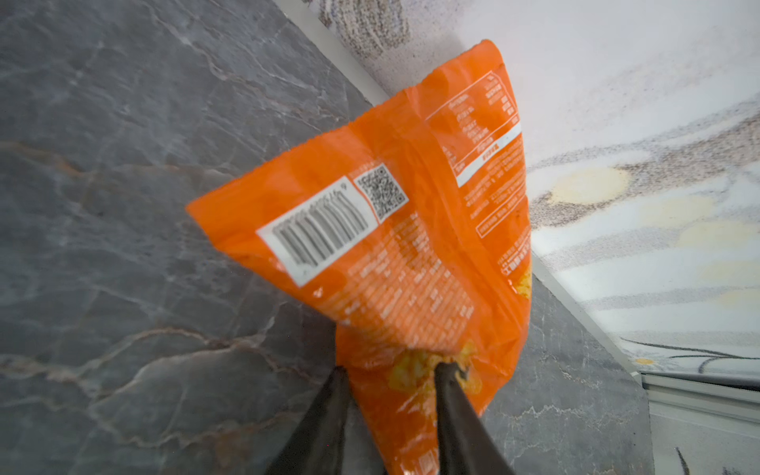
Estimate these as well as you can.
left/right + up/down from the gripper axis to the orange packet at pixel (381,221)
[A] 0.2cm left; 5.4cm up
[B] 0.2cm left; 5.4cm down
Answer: A
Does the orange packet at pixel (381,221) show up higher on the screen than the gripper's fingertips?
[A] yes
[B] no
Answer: A
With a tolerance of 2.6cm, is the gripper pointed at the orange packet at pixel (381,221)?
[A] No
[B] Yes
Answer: A
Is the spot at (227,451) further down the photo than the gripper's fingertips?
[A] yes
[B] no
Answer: A
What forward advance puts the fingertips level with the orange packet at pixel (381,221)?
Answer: 1.1cm
